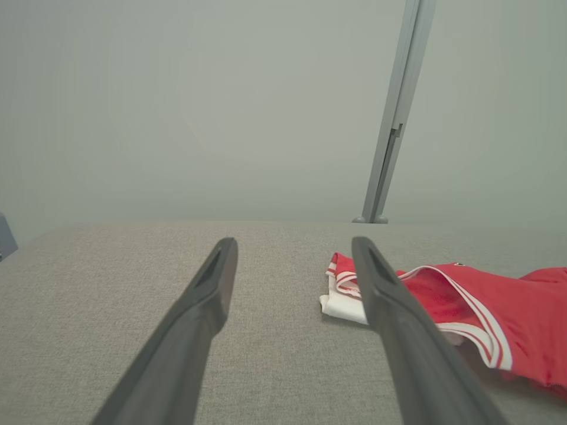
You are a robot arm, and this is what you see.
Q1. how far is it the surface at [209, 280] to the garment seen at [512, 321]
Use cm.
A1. about 28.3 centimeters

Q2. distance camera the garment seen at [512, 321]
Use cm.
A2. about 23.7 centimeters

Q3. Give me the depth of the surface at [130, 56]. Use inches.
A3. about 24.5 inches

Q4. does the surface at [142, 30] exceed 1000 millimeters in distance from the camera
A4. no

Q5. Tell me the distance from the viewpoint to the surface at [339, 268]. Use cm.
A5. about 32.3 centimeters

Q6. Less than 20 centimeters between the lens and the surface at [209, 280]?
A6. yes

